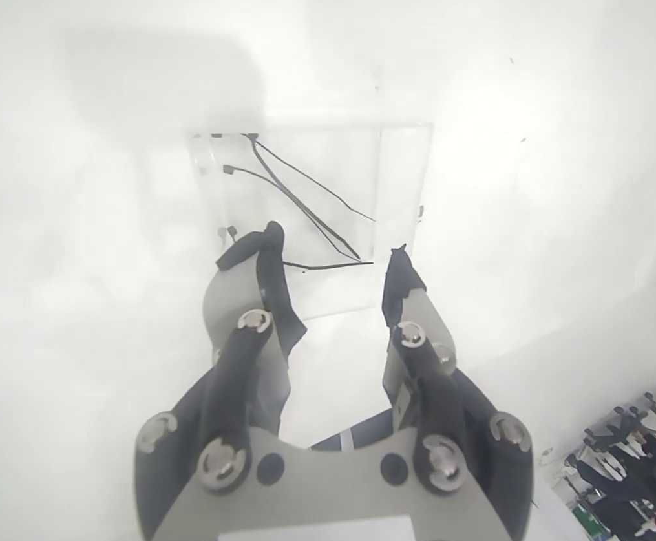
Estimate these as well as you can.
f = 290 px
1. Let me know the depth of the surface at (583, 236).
That's 0.243 metres.
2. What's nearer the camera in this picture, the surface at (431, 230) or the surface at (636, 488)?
Should be the surface at (431, 230).
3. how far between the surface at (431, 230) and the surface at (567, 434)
They're about 4.015 metres apart.
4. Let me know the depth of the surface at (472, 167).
Roughly 0.179 metres from the viewpoint.
